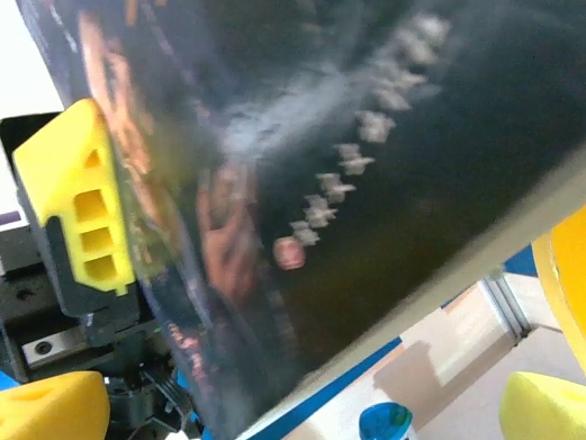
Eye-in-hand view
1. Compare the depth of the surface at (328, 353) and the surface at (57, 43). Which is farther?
surface at (57, 43)
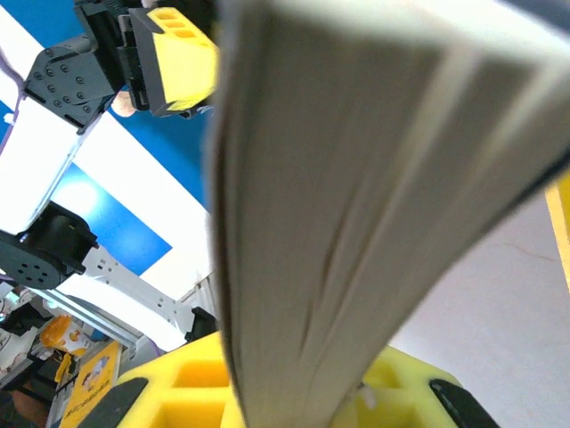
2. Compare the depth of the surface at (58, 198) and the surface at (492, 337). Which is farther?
surface at (58, 198)
